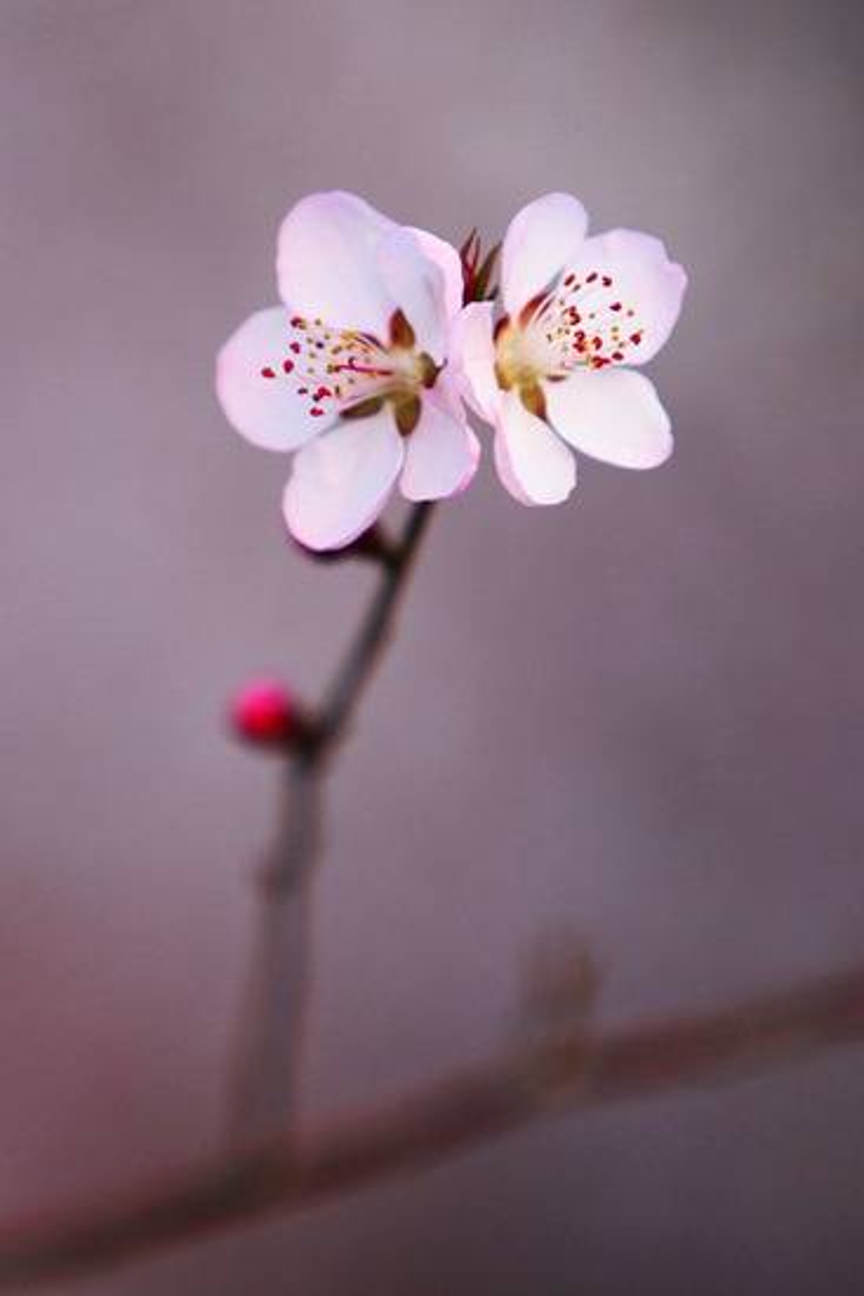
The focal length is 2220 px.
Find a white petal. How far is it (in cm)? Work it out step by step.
Position in the image: (335, 262)
Opposite edges: (314, 194), (356, 328)
Size in the image = sqrt((356 - 314)**2 + (328 - 194)**2) = 140 px
Actual size ~ 1.4 cm
Depth = focal length * actual size / size in the image = 2220 * 1.4 / 140 = 22.2 cm
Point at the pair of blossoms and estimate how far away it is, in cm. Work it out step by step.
Position in the image: (448, 359)
Opposite edges: (222, 392), (674, 321)
Size in the image = sqrt((674 - 222)**2 + (392 - 321)**2) = 458 px
Actual size ~ 4.5 cm
Depth = focal length * actual size / size in the image = 2220 * 4.5 / 458 = 21.8 cm
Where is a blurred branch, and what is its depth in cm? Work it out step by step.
Position in the image: (297, 868)
Opposite edges: (236, 1146), (415, 505)
Size in the image = sqrt((415 - 236)**2 + (1146 - 505)**2) = 666 px
Actual size ~ 7.5 cm
Depth = focal length * actual size / size in the image = 2220 * 7.5 / 666 = 25.0 cm
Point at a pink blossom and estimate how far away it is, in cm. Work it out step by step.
Position in the image: (354, 371)
Opposite edges: (349, 196), (354, 536)
Size in the image = sqrt((354 - 349)**2 + (536 - 196)**2) = 340 px
Actual size ~ 3.3 cm
Depth = focal length * actual size / size in the image = 2220 * 3.3 / 340 = 21.5 cm
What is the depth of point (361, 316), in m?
0.219
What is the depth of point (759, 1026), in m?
0.262
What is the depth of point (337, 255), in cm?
21.6
